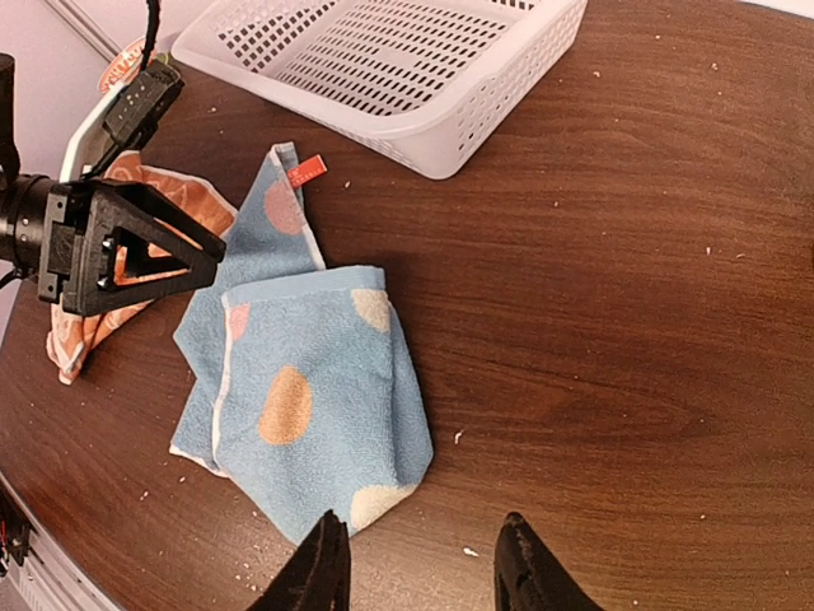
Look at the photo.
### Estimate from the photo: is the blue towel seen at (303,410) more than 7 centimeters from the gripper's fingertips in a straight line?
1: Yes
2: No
1

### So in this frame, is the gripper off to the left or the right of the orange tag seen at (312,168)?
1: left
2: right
2

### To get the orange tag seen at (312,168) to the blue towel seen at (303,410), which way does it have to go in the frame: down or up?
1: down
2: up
1

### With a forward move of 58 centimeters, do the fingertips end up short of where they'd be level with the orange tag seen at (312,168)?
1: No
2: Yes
1

